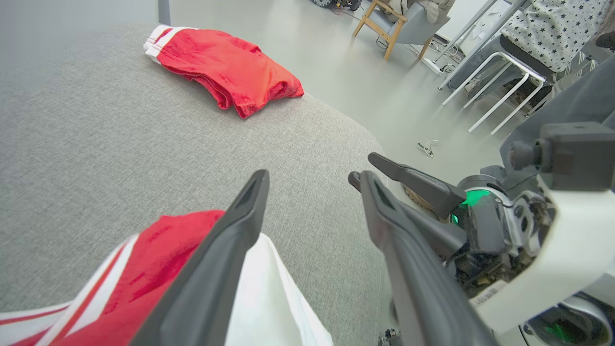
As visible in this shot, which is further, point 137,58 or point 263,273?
point 137,58

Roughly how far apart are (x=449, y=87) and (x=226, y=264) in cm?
252.8

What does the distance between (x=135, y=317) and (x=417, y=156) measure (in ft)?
4.035

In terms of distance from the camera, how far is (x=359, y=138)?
15.14 inches

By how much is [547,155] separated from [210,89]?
0.965 ft

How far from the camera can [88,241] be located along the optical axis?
15.0cm

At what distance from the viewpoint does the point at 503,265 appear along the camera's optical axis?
0.125m

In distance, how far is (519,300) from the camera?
11.3 cm

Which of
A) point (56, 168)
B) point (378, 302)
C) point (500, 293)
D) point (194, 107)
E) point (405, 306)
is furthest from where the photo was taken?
point (194, 107)

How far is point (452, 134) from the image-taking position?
1465mm

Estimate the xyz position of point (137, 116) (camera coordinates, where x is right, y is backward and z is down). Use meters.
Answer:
(-0.172, -0.233, -0.050)

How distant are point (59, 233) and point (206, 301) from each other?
0.537ft

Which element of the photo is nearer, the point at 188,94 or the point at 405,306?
the point at 405,306

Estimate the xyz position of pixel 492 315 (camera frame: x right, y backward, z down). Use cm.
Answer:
(10.1, -12.3, 8.2)

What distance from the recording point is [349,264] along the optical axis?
0.231 metres

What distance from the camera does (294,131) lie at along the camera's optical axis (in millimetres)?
317

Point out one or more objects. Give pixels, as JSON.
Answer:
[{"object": "chair", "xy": [399, 24]}]

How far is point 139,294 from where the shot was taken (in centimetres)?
13.0
